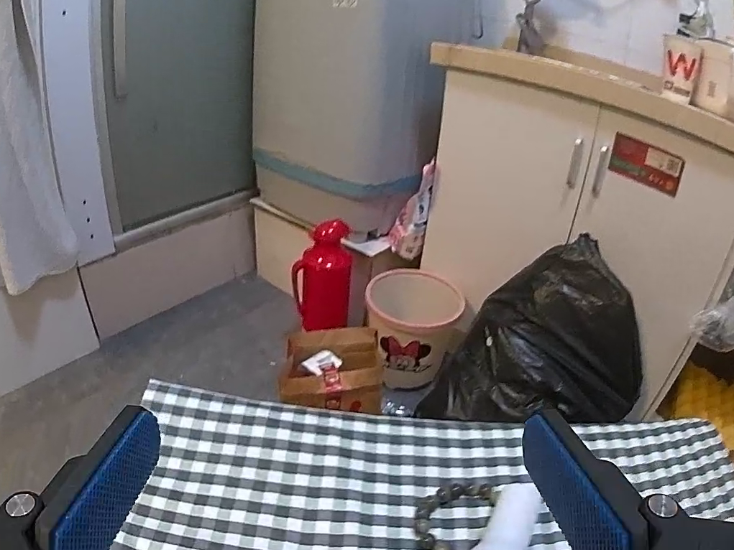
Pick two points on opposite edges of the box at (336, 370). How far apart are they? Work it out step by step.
Real size ≈ 18.2 cm
Edge pixels: (281, 370), (381, 370)
Size in pixels = 381 - 281 = 100 px
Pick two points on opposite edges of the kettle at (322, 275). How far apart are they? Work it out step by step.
Real size ≈ 14.4 cm
Edge pixels: (291, 275), (351, 275)
Size in pixels = 351 - 291 = 60 px
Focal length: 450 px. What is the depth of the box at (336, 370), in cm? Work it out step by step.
Distance from the camera = focal length × real size / size in pixels = 450 × 18.2 / 100 = 81.9 cm
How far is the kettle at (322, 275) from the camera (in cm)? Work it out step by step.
Distance from the camera = focal length × real size / size in pixels = 450 × 14.4 / 60 = 108.0 cm
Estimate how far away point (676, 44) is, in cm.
54.3
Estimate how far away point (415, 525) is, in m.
0.280
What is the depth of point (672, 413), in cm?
81.6
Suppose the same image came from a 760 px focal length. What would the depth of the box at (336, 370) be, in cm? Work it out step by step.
Distance from the camera = focal length × real size / size in pixels = 760 × 18.2 / 100 = 138.3 cm
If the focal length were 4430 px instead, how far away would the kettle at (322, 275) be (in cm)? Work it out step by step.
Distance from the camera = focal length × real size / size in pixels = 4430 × 14.4 / 60 = 1063.2 cm
